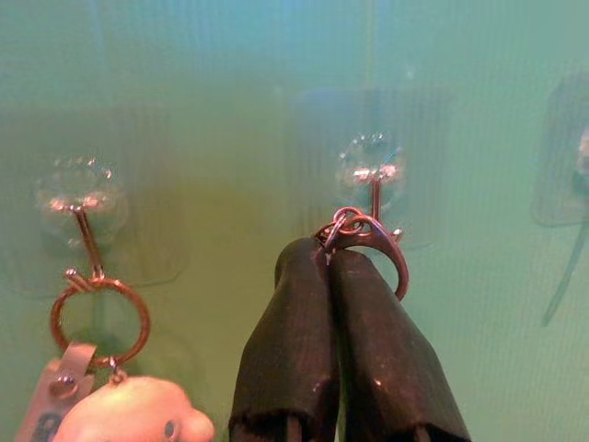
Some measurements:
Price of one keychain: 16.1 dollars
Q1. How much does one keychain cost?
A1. One keychain costs 16.1 dollars.

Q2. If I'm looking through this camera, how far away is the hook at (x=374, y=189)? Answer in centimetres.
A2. 12.2cm.

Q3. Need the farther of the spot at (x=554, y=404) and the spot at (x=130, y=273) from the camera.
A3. The spot at (x=554, y=404).

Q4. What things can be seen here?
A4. There are metal hooks on clear adhesive pads, metal rings, a keychain with a pinkish figure and a strap, and a dark gripper.

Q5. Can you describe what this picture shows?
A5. A dark two-fingered gripper reaches up to a ring on a wall hook, with a keychain hanging from another hook to its left against a greenish surface.

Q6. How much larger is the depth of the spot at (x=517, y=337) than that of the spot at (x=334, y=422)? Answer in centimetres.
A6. 9.1cm.

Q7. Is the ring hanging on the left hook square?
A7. No, it's round.

